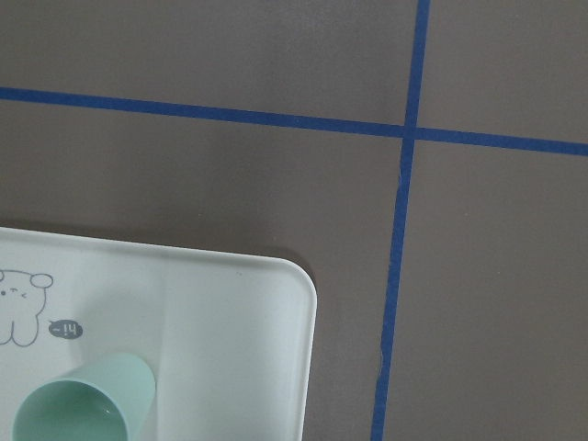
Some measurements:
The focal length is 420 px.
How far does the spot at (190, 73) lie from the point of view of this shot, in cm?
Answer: 34.9 centimetres.
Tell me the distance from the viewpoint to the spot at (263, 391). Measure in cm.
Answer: 35.1 centimetres.
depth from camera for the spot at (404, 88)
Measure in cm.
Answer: 34.8 centimetres.
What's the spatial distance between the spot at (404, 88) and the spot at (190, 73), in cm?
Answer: 17.6 centimetres.
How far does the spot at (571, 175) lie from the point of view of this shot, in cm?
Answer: 34.8 centimetres.
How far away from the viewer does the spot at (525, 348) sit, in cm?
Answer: 35.3 centimetres.
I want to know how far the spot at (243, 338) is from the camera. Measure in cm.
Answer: 35.1 centimetres.
